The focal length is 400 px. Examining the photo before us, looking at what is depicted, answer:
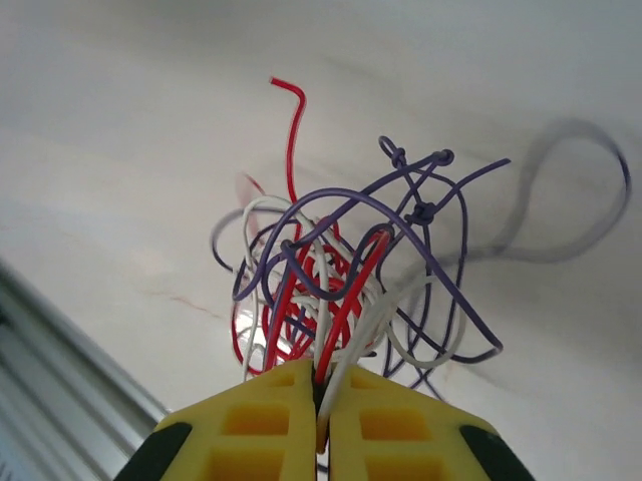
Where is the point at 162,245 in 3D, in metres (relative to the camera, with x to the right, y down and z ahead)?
(-0.105, 0.003, 0.263)

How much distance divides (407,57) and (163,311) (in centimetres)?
21.3

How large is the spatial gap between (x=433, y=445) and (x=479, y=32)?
0.198 meters

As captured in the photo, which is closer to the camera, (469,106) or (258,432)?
(258,432)

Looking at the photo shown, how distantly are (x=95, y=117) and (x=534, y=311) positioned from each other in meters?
0.322

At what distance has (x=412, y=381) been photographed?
0.191 meters

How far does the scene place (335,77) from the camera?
0.221 m

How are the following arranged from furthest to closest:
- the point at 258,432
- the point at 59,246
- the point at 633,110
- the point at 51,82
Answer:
the point at 51,82, the point at 59,246, the point at 633,110, the point at 258,432

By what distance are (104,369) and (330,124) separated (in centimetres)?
22.8

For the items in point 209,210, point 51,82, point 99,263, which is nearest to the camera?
point 209,210

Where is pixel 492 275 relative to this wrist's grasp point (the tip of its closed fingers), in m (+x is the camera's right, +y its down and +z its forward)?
(0.078, -0.018, 0.087)

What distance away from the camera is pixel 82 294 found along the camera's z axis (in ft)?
0.954

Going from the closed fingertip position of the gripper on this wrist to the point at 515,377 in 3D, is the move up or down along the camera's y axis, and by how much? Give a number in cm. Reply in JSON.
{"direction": "down", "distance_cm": 2.7}

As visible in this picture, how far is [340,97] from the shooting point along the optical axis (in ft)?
0.719

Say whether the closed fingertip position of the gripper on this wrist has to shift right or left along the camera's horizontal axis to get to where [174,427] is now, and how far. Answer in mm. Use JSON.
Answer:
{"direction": "left", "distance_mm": 24}

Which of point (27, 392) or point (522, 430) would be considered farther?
point (27, 392)

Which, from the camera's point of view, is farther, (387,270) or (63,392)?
(63,392)

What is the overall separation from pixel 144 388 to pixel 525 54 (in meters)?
0.291

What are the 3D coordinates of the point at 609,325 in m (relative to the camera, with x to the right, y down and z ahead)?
(0.120, 0.035, 0.161)

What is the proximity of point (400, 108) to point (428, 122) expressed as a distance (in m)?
0.017

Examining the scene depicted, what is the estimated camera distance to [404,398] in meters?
0.072

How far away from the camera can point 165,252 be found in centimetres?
26.2

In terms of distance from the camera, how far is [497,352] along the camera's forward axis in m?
0.168

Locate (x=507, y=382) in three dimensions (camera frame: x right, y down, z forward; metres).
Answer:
(0.084, 0.063, 0.175)

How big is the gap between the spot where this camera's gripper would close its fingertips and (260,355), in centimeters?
14.0

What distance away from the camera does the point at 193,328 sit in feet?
0.811

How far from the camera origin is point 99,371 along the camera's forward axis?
278mm
